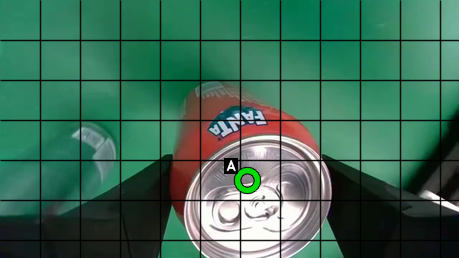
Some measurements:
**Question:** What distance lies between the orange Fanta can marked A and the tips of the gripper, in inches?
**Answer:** 1.2 inches

